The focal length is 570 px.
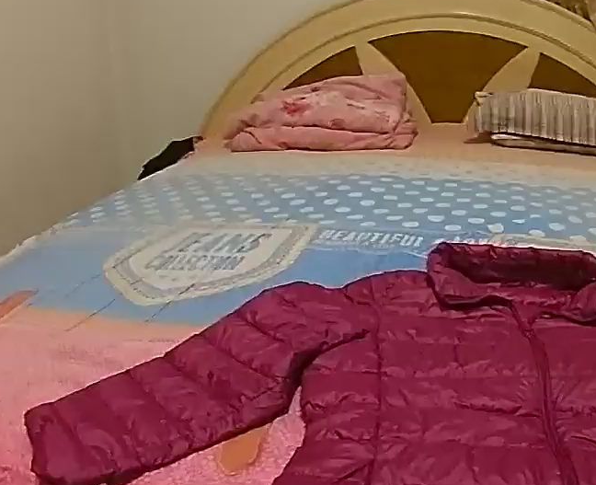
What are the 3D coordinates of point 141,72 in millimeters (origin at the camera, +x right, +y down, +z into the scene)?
(-681, -743, 2318)

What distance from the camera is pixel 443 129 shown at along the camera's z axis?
186.5 centimetres

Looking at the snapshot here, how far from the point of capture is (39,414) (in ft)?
1.48

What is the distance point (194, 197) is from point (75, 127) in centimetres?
122.3

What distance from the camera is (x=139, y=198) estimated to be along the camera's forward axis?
1285 millimetres

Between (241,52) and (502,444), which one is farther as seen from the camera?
(241,52)

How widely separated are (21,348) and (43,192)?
62.46 inches

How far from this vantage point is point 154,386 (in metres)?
0.52

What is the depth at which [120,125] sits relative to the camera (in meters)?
2.43

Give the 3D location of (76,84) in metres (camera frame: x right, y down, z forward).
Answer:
(-0.911, -0.667, 2.153)

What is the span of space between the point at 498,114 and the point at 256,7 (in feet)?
3.41

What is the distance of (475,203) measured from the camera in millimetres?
1058

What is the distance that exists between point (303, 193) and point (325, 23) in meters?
1.06

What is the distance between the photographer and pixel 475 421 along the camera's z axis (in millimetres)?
415

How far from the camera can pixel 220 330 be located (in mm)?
582

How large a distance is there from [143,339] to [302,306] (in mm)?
193

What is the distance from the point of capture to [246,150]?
5.531 ft

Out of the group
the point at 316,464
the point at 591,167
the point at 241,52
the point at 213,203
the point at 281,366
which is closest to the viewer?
the point at 316,464

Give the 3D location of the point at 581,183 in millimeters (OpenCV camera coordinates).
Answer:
(654, -156, 1209)

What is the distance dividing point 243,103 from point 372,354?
180.8cm

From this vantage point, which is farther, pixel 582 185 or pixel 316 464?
pixel 582 185

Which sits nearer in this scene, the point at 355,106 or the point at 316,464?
the point at 316,464

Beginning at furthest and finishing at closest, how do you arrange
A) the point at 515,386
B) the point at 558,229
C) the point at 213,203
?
1. the point at 213,203
2. the point at 558,229
3. the point at 515,386
